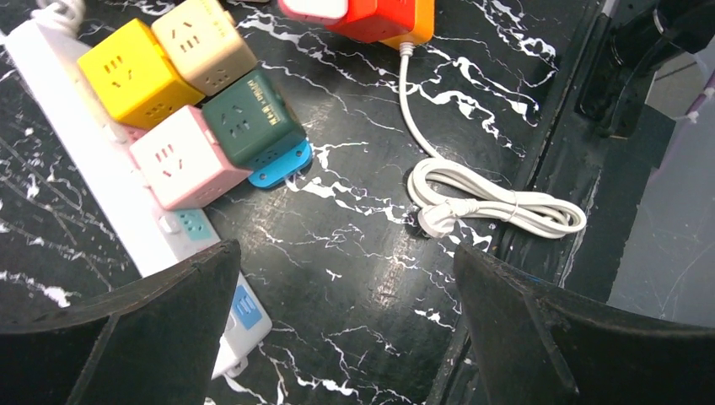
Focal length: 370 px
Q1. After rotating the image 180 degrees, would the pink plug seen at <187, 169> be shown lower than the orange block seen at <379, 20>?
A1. No.

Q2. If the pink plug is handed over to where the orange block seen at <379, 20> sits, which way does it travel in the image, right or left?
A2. Right.

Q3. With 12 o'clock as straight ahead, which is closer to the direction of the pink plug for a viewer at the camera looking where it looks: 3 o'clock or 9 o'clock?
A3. 9 o'clock.

